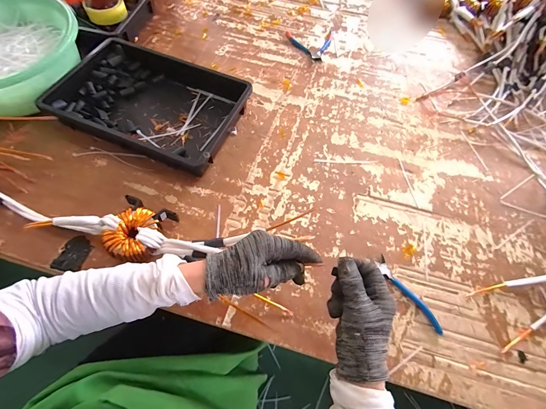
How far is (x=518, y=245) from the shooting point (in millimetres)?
519

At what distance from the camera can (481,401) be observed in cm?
40.4

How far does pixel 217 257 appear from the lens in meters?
0.325

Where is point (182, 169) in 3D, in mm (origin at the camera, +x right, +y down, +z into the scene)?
(-185, -71, 559)

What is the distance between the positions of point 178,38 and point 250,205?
55.5 centimetres

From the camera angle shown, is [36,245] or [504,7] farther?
[504,7]

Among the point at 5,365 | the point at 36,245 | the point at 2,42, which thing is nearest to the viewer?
the point at 5,365

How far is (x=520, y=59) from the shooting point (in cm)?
73.5

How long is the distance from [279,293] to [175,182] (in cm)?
29.5

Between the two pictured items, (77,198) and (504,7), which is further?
(504,7)

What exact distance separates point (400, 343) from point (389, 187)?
0.291 m

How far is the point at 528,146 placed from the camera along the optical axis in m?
0.632

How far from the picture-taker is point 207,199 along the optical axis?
536 mm

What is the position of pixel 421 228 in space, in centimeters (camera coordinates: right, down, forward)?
(28.5, 4.7, 52.8)

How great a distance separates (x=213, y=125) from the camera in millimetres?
611

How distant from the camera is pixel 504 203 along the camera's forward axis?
56.2 cm

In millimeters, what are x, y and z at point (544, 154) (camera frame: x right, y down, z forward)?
(618, -115, 625)

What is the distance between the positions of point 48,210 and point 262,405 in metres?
0.936

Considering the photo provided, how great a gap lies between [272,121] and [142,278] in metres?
0.443

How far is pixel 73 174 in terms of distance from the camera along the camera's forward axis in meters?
0.543

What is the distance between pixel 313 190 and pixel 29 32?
28.27 inches

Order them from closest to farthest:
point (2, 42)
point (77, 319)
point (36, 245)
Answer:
1. point (77, 319)
2. point (36, 245)
3. point (2, 42)

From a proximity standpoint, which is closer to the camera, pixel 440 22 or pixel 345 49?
pixel 345 49
